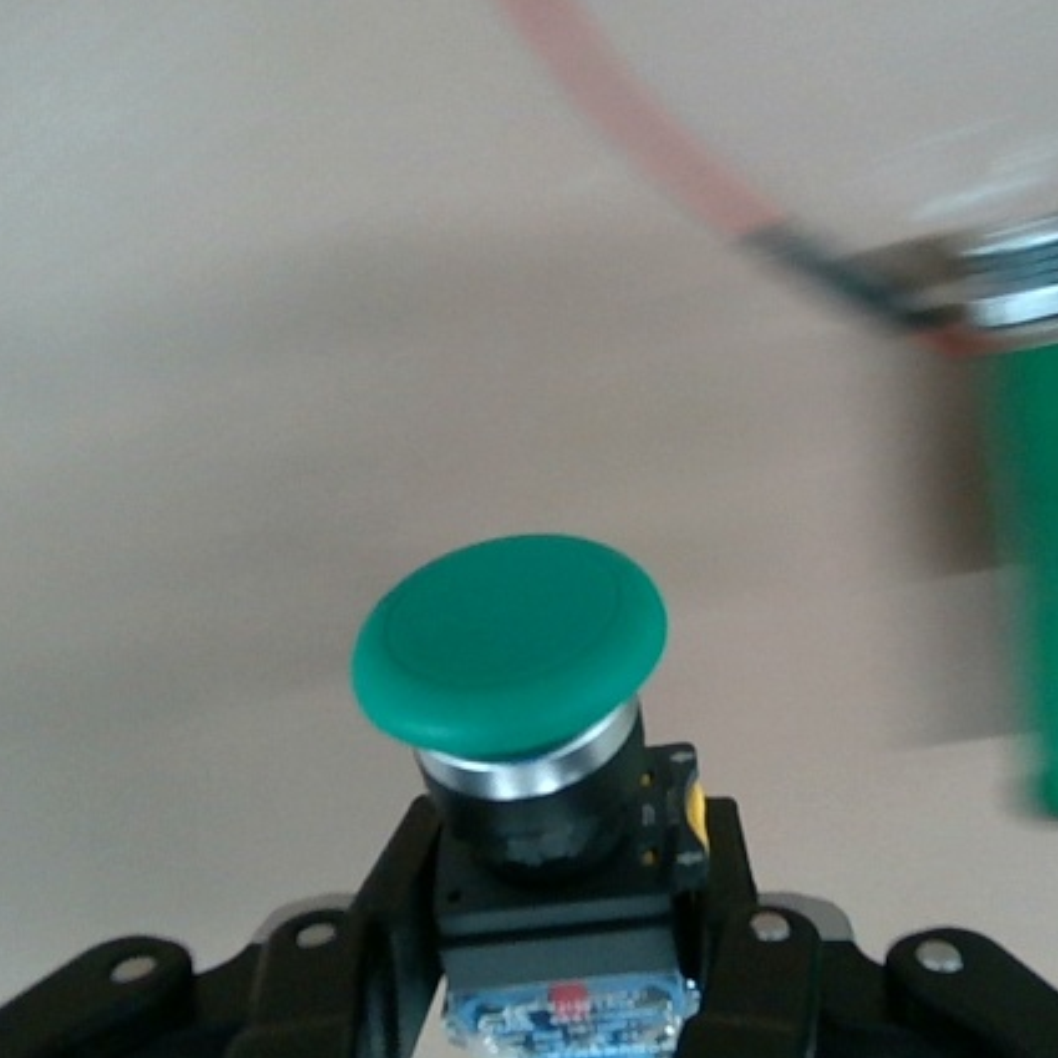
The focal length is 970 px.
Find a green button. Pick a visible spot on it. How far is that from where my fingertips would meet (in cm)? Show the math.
Where the fingertips would meet: at (574, 848), depth ≈ 16.4 cm
Green button: at (514, 641), depth ≈ 12.0 cm
Forward = object depth - fingertip depth = 12.0 - 16.4 = -4.4 cm
Right of the fingertips ≈ -0.5 cm
Down from the fingertips ≈ -4.3 cm
Total distance = sqrt(forward^2 + right^2 + down^2) = sqrt((-4.4)^2 + (-0.5)^2 + (-4.3)^2) = 6.2 cm
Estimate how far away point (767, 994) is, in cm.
10.0
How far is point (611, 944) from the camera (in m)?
0.130
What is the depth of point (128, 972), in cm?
10.6
